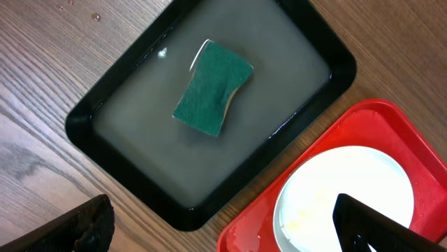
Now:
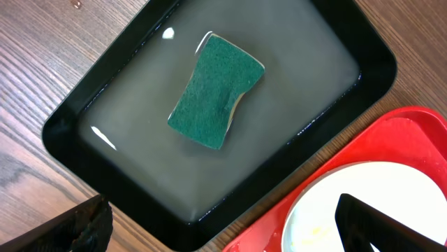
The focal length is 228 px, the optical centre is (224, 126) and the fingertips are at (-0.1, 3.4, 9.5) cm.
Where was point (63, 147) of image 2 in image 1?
[81, 136]
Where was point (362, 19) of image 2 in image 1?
[328, 30]
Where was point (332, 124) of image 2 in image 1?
[309, 114]
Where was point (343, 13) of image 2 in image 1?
[313, 24]
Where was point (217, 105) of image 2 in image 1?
[215, 99]
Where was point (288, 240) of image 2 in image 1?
[278, 223]
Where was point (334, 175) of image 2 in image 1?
[315, 159]
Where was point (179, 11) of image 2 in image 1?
[182, 23]
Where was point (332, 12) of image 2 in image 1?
[305, 24]
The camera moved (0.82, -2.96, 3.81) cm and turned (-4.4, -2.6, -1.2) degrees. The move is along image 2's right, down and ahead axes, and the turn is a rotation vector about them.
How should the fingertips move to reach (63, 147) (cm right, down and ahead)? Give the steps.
Match in image 1: (81, 136)
Lens distortion: small
Without the rotation = (81, 136) rotated by (4.4, 2.6, 1.2) degrees = (95, 116)
Shift in x = 95 - 63 = 32 px
Pixels from centre = 95 - 224 = -129 px
Depth = (focal length * move right - pixels from centre * move ahead) / shift = (228 * 0.82 - (-129) * 3.81) / 32 = (186.96 - (-491.49)) / 32 = 678.45 / 32 = 21.2 cm
Right of the camera ~ -15.2 cm
Down from the camera ~ 1.9 cm
From the fingertips = (right, down, depth) - fingertips = (-15.2, 1.9, 21.2) - (-0.1, 3.4, 9.5) = (-15.1, -1.5, 11.7) cm
Would closing now pinch that exact spot? no
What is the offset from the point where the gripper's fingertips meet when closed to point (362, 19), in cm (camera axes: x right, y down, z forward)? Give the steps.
Match in image 1: (328, 30)
Lens distortion: small
Without the rotation = (328, 30) rotated by (4.4, 2.6, 1.2) degrees = (347, 9)
Shift in x = 347 - 362 = -15 px
Pixels from centre = 347 - 224 = 123 px
Depth = (focal length * move right - pixels from centre * move ahead) / shift = (228 * 0.82 - 123 * 3.81) / (-15) = (186.96 - 468.63) / (-15) = -281.67 / (-15) = 18.8 cm
Right of the camera ~ 11.6 cm
Down from the camera ~ -9.0 cm
From the fingertips = (right, down, depth) - fingertips = (11.6, -9.0, 18.8) - (-0.1, 3.4, 9.5) = (11.7, -12.4, 9.3) cm
Would closing now pinch that exact spot? no
